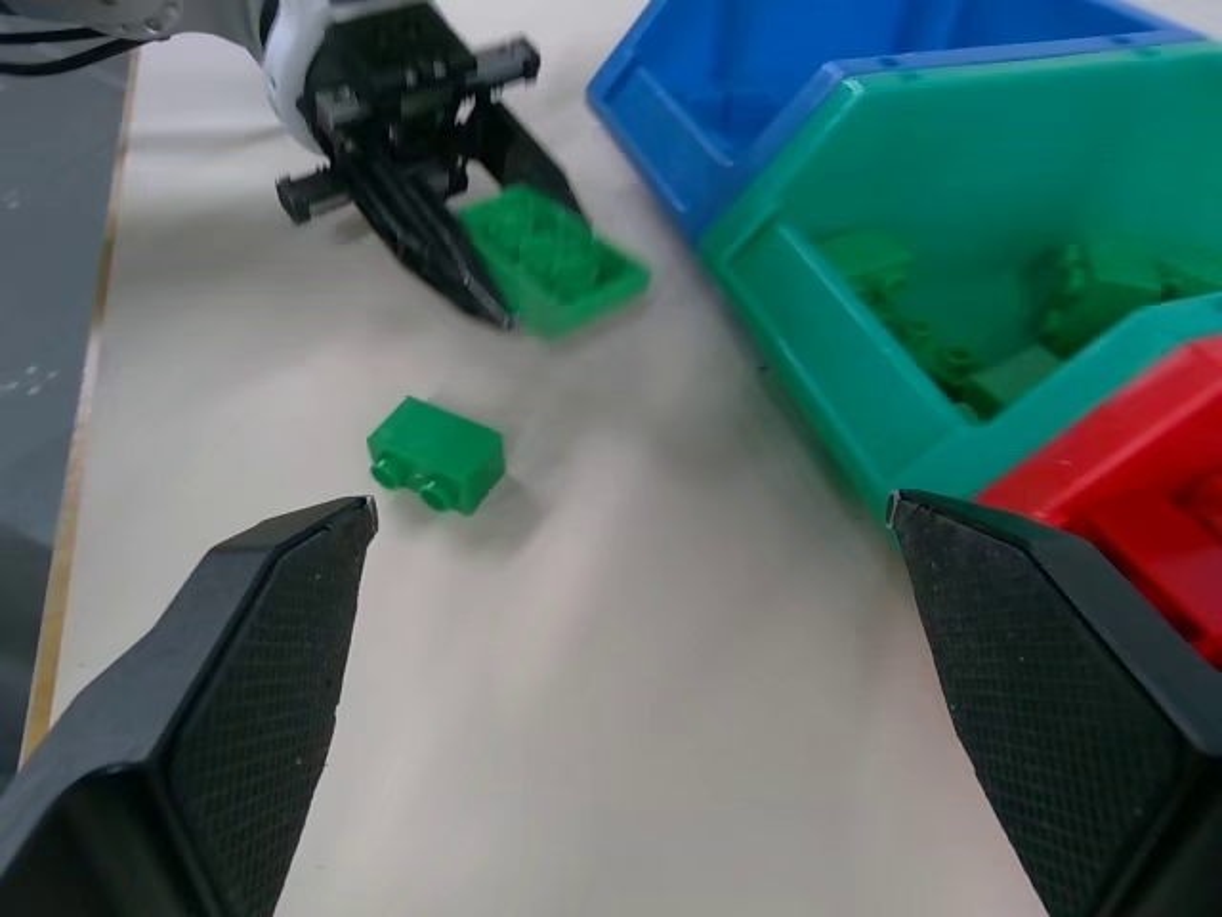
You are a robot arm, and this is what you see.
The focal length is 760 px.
Does the small green brick @ (1003, 383) appear somewhere other than left of the photo's centre?
(1) no (2) yes
(2) yes
Tracing a straight line with your finger from the small green block @ (434, 453) toward the small green brick @ (1003, 383), do you move left or right?
(1) right (2) left
(1) right
